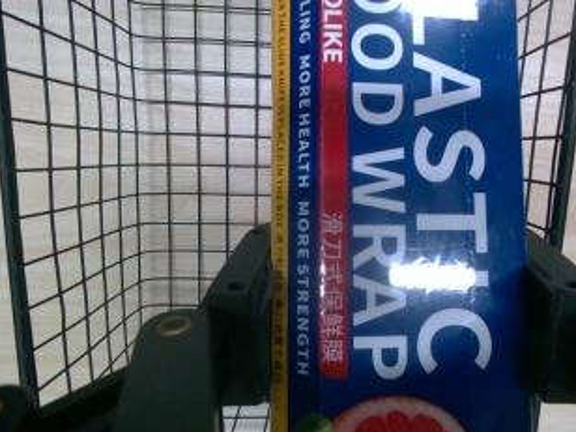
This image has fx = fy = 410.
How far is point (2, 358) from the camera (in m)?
0.19
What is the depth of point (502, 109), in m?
0.08
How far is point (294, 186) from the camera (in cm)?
7.6
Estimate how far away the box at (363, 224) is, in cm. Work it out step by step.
Actual size ≈ 4.9 cm
Edges: (273, 224), (524, 224)
Size in the image = 524 - 273 = 251 px
Distance from the camera = focal length × actual size / size in the image = 410 × 4.9 / 251 = 8.0 cm
